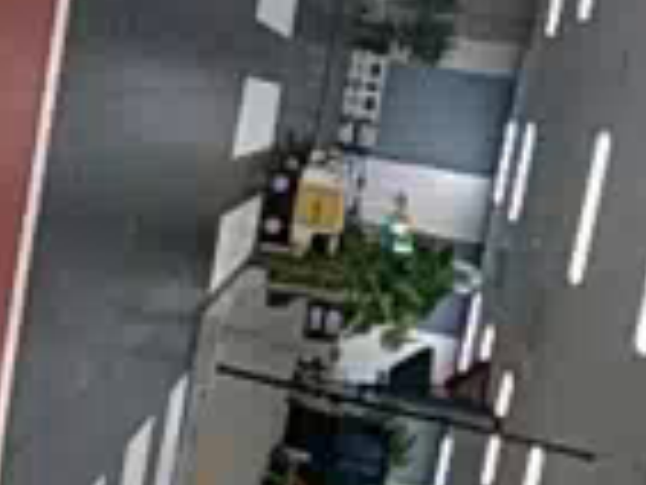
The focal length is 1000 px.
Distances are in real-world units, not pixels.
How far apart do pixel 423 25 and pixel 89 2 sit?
11785 millimetres

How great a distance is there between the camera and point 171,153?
4.837m

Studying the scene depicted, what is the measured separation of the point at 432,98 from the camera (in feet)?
48.524

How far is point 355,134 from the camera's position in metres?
14.917

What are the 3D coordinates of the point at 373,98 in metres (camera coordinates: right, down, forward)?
(0.686, -2.131, 14.818)

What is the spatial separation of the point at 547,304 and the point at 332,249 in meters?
2.150

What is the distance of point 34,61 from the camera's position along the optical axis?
2.866 metres

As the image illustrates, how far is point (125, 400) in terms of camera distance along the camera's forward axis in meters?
4.835

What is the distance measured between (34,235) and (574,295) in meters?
6.234

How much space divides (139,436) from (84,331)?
5.098 feet

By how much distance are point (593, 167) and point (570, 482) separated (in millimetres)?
2752

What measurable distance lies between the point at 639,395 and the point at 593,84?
13.245ft

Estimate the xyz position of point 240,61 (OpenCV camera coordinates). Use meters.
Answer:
(-0.528, -1.136, 6.185)

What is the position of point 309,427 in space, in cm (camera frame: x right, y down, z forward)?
(-23.4, 237.8, 1317.0)

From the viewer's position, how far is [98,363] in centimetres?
420.0

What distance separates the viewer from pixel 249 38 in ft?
20.953

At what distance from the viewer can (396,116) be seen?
14878mm

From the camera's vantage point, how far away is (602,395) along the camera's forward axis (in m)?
7.104
